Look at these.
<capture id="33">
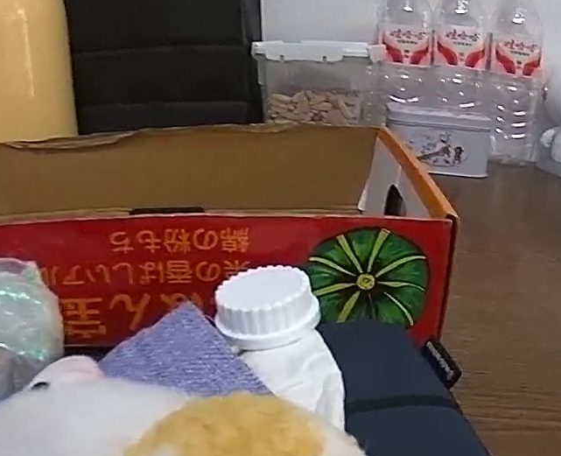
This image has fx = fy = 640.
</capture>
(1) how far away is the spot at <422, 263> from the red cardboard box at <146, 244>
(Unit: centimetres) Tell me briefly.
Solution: About 11.6 centimeters apart.
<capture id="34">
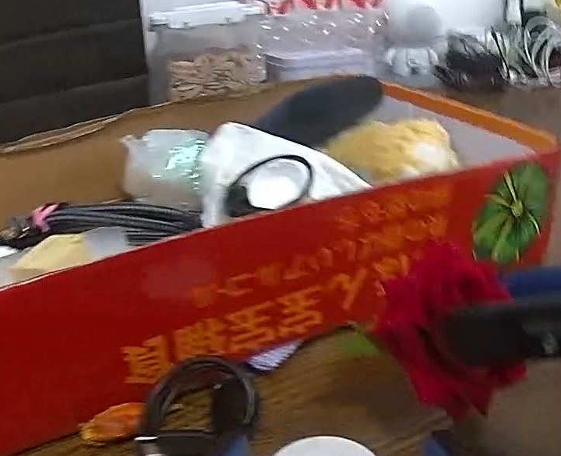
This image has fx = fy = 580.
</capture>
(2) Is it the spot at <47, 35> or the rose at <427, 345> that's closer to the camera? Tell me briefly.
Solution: I'd say the rose at <427, 345>.
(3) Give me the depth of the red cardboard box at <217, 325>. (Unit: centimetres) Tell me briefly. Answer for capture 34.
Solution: 21.8 centimeters, roughly.
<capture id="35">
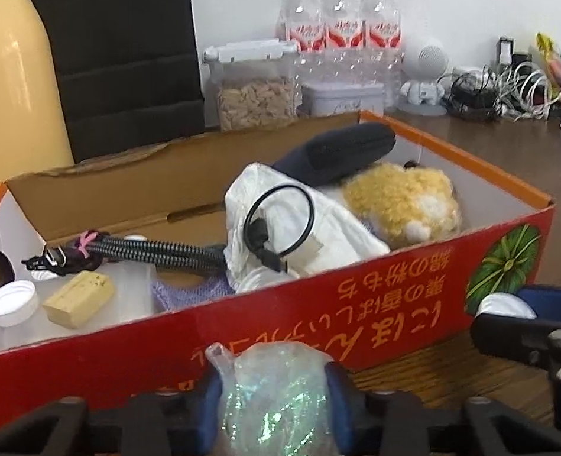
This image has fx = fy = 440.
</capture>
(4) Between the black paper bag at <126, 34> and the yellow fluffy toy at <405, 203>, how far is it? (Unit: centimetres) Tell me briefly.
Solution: I'd say 42.0 centimeters.
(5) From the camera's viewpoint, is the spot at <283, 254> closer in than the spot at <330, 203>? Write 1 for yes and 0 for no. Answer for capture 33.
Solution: 1
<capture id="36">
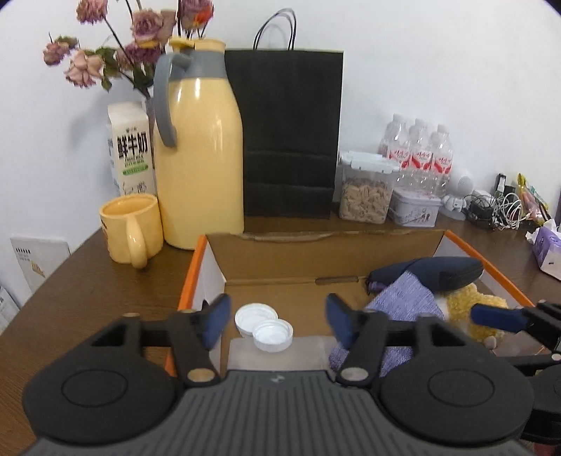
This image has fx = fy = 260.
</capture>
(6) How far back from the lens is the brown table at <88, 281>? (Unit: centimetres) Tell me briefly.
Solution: Maybe 29.4 centimeters.
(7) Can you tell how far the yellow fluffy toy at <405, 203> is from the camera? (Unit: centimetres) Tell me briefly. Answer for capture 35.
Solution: About 24.2 centimeters.
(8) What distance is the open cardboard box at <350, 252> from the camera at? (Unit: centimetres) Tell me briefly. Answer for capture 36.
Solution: Close to 31.4 centimeters.
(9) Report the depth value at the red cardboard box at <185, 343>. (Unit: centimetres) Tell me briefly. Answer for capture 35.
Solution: Maybe 15.8 centimeters.
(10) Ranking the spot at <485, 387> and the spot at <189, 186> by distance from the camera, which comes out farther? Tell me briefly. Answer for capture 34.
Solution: The spot at <189, 186>, I'd say.
